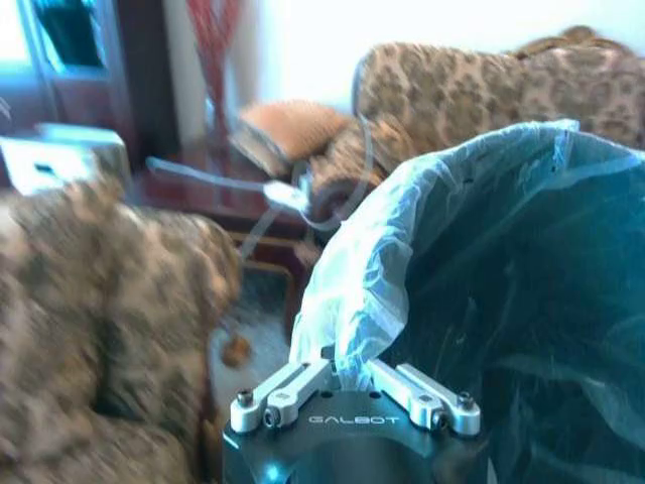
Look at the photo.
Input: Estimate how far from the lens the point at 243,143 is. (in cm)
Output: 163.9
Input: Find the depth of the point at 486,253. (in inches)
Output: 9.7
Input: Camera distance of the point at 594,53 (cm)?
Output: 144.2
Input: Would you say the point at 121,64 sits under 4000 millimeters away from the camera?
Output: yes
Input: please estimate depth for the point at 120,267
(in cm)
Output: 69.5
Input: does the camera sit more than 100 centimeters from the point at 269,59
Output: yes
